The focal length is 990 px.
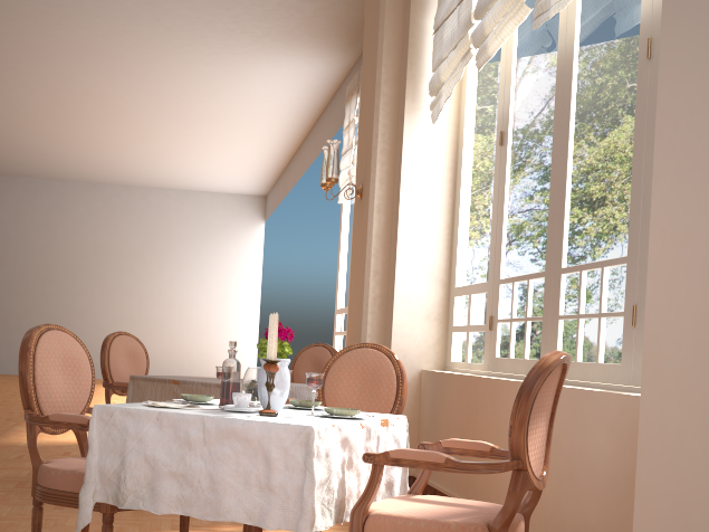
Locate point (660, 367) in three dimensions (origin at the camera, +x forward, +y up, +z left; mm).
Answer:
(2486, -252, -756)

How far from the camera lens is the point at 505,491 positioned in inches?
178

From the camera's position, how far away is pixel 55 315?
65.0ft

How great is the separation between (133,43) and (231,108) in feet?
9.30

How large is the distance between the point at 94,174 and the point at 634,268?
1665 cm

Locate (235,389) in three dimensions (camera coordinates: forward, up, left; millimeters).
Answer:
(3205, -403, 391)

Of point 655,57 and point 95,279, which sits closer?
point 655,57

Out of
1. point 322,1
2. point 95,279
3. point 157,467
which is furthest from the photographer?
point 95,279

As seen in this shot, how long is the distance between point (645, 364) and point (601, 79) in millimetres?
2006

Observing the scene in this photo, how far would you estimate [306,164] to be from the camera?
572 inches

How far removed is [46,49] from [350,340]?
6.12 metres

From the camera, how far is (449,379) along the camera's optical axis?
18.2 ft

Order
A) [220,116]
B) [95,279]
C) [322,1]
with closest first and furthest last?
[322,1]
[220,116]
[95,279]

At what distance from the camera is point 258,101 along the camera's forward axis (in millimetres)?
12810

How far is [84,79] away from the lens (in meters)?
12.1

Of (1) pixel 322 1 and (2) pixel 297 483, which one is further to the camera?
(1) pixel 322 1

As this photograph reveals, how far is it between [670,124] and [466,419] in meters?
2.87

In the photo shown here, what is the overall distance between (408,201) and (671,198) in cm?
375

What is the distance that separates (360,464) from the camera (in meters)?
3.07

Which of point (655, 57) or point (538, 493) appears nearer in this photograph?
point (538, 493)

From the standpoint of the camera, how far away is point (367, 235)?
20.9 feet

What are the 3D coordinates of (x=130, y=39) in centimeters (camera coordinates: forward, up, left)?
(1045, 236, 235)

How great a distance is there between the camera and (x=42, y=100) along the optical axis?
13267 mm
